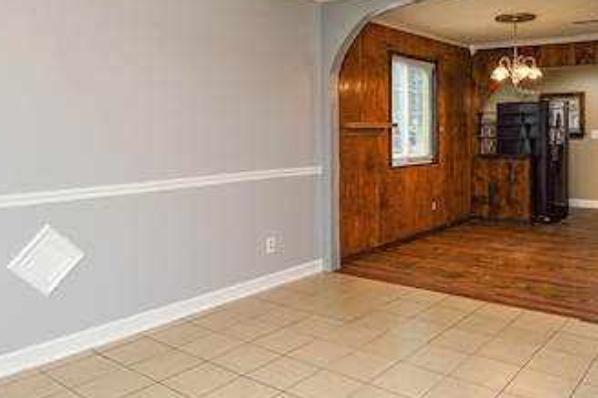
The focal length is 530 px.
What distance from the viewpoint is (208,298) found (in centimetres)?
417

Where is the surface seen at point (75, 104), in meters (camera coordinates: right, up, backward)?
(-1.30, 0.58, -3.37)

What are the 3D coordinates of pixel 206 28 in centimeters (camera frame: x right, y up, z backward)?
(-66, 127, -393)

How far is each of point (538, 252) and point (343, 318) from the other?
268cm

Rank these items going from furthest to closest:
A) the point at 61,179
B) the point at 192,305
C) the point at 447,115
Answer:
1. the point at 447,115
2. the point at 192,305
3. the point at 61,179

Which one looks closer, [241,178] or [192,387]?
[192,387]

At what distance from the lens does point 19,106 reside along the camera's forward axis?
316 centimetres

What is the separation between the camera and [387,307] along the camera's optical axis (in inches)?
157

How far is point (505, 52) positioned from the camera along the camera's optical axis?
688cm

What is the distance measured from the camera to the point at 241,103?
4233 mm

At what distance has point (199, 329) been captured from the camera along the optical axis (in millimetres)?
3771

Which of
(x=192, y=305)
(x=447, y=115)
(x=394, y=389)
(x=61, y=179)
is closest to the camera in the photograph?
(x=394, y=389)

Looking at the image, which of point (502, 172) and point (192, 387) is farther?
point (502, 172)

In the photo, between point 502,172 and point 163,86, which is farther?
point 502,172

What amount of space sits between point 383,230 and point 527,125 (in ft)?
9.05

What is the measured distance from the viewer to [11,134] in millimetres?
3162

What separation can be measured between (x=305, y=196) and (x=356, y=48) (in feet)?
5.51

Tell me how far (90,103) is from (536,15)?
429cm

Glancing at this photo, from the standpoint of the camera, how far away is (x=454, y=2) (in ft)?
15.5

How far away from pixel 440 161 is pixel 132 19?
171 inches

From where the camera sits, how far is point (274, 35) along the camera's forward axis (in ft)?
14.5

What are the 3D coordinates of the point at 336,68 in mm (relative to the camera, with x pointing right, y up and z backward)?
(354, 1210, -4789)

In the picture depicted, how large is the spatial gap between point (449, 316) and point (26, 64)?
306 centimetres
